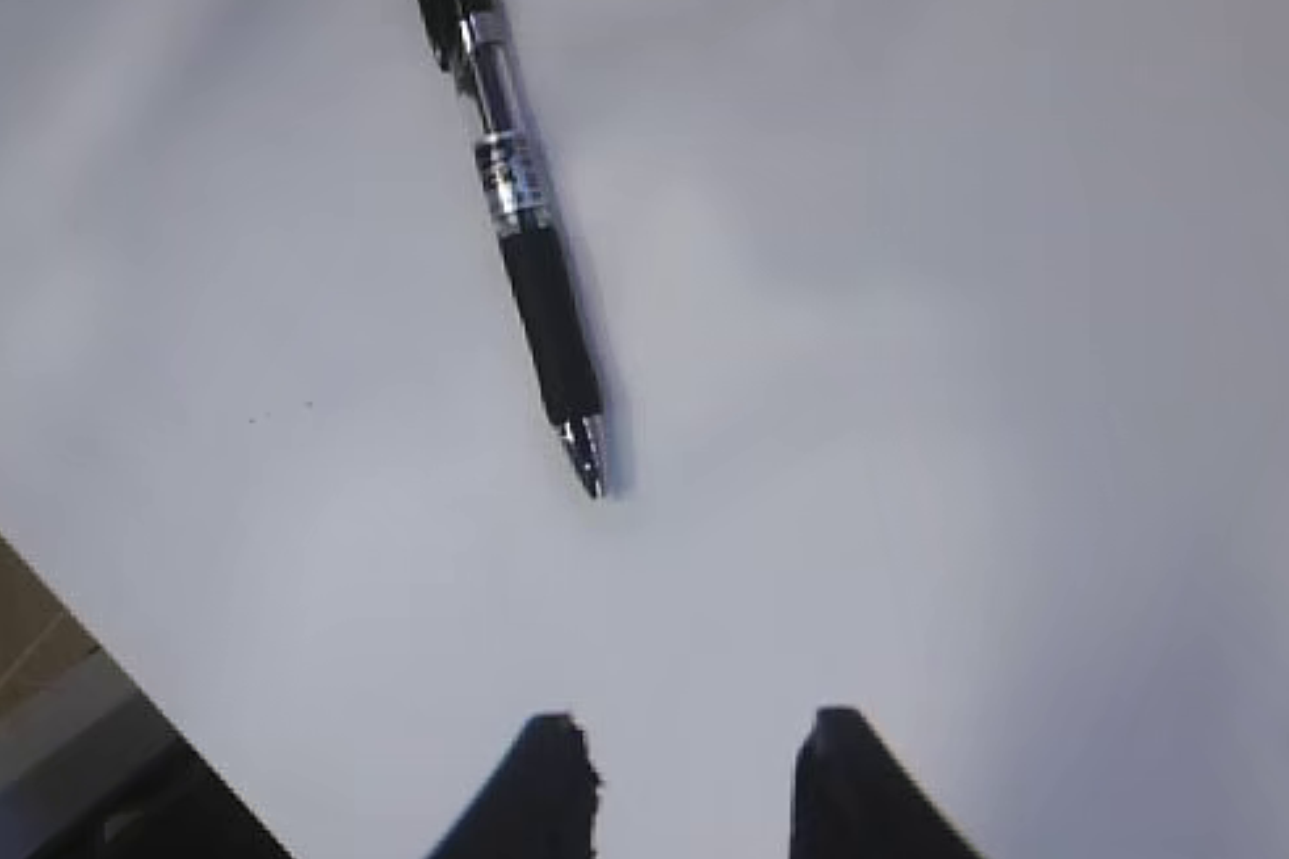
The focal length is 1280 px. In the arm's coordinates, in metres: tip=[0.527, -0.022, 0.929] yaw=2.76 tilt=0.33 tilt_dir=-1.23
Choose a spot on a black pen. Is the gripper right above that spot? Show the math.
Black pen: at (484, 80)
Where the gripper would land: (823, 482)
Offset right in the picture ~ -0.069 m
Offset up in the picture ~ 0.078 m
Picture right, in the arm's axes = (cos(yaw), sin(yaw)) = (cos(2.76), sin(2.76)) = (-0.928, 0.372)
Picture up, in the arm's axes = (-sin(yaw), cos(yaw)) = (-0.372, -0.928)
Move = offset right * picture right + offset up * picture up = -0.069 * (-0.928, 0.372) + 0.078 * (-0.372, -0.928) = (0.035, -0.098) m
Target = tip + move = (0.527, -0.022) + (0.035, -0.098) = (0.562, -0.120) m
Length of the move = sqrt(0.035**2 + (-0.098)**2) = 0.104 m
Lined up (within 0.02 m)? 0.104 >= 0.02, so no
